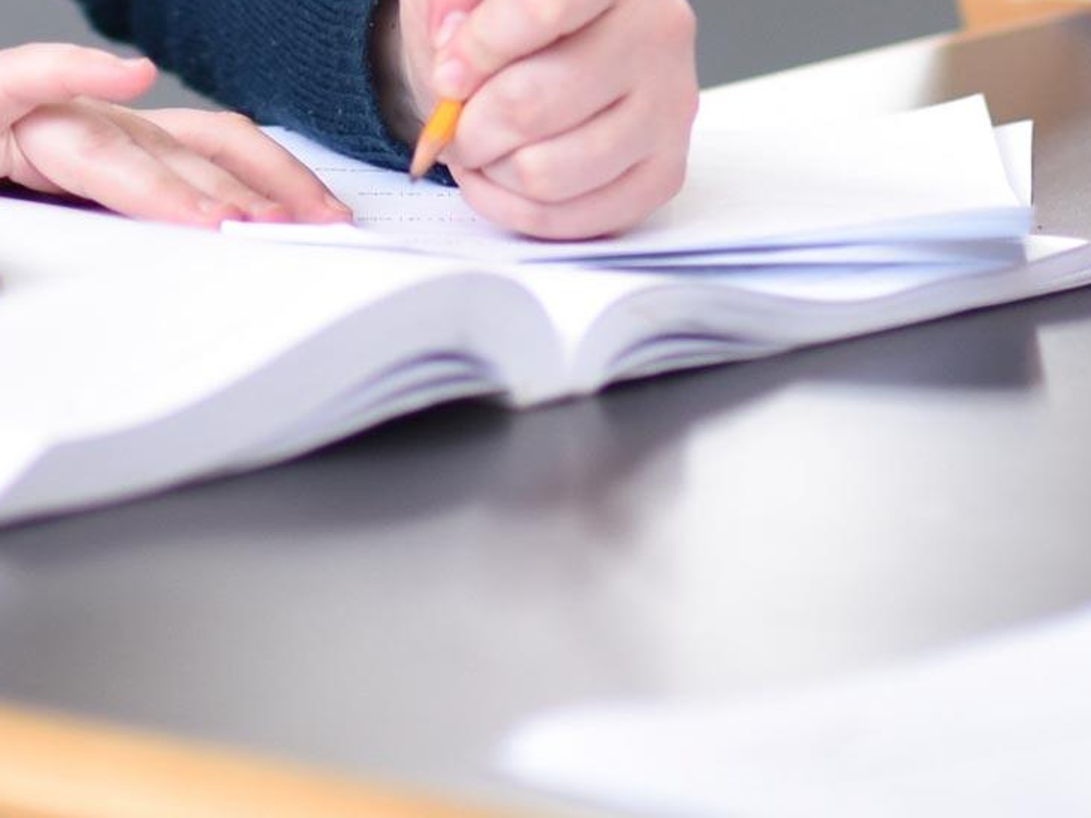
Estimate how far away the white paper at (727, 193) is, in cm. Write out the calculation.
Edge pixels: (267, 228), (1030, 198)
Physical size ~ 18.6 cm
Apparent size = sqrt((1030 - 267)**2 + (228 - 198)**2) = 764 px
Focal length ~ 10140 px
Distance from the camera = focal length * physical size / apparent size = 10140 * 18.6 / 764 = 246.9 cm
